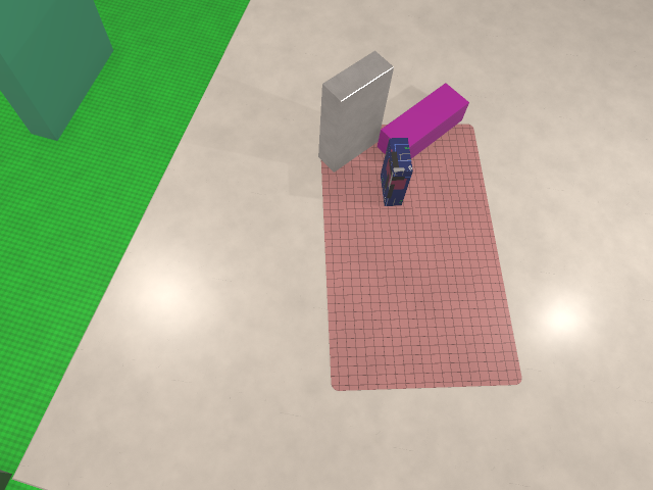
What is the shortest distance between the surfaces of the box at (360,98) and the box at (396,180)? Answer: 5.9cm
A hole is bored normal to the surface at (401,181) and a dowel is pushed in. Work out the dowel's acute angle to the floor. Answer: 0 deg
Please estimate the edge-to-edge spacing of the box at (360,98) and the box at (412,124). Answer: 0.8cm
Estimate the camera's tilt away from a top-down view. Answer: 26 deg
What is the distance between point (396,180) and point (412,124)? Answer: 15.6cm
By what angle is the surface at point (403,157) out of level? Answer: 0 deg
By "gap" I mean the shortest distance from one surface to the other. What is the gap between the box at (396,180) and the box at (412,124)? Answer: 1.6cm
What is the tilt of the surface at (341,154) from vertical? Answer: 0 deg
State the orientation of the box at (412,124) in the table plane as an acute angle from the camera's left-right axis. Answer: 41 deg
